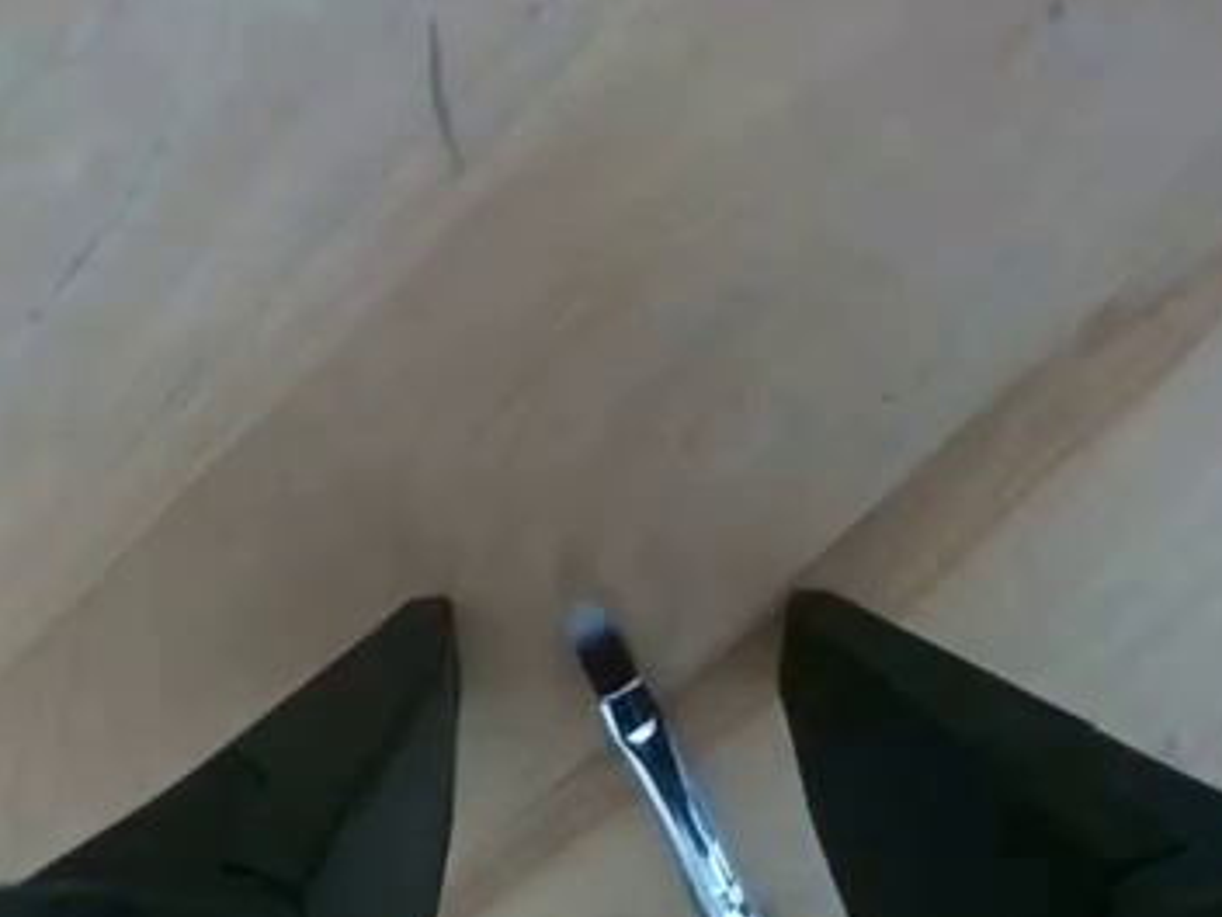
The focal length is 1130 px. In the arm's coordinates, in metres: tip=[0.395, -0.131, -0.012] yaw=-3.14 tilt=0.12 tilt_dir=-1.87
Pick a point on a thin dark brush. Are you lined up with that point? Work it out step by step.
Thin dark brush: pixel (598, 640)
Spot straight below the gripper: (605, 637)
Offset right in the picture: about -0.003 m
Offset up in the picture: about 0.005 m
Picture right, in the arm's axes = (cos(yaw), sin(yaw)) = (cos(-3.14), sin(-3.14)) = (-1.000, -0.002)
Picture up, in the arm's axes = (-sin(yaw), cos(yaw)) = (0.002, -1.000)
Move = offset right * picture right + offset up * picture up = -0.003 * (-1.000, -0.002) + 0.005 * (0.002, -1.000) = (0.003, -0.005) m
New position = tip + move = (0.395, -0.131) + (0.003, -0.005) = (0.398, -0.136) m
Distance to move = sqrt(0.003^2 + (-0.005)^2) = 0.006 m
Lined up (within 0.02 m)? 0.006 < 0.02, so yes
